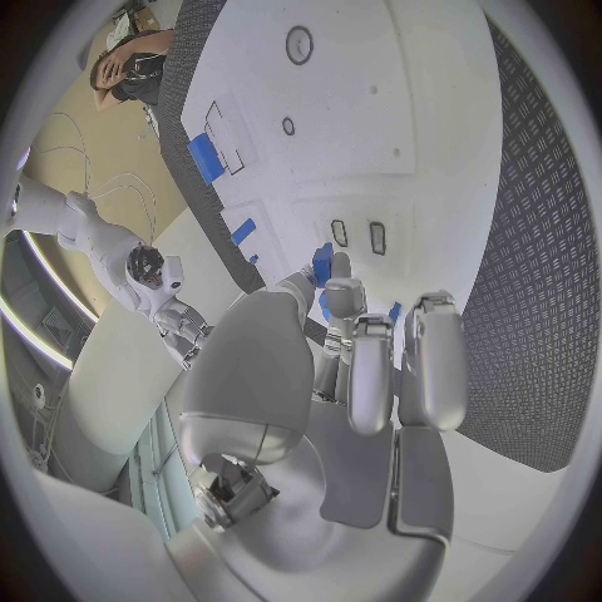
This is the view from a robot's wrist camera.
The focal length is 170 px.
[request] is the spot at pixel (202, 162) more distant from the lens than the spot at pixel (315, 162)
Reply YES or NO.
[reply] YES.
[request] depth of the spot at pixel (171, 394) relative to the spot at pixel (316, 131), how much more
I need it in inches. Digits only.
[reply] 46.3
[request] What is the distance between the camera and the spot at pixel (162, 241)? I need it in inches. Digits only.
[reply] 42.3
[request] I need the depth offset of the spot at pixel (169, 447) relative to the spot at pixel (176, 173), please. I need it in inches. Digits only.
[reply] 36.0
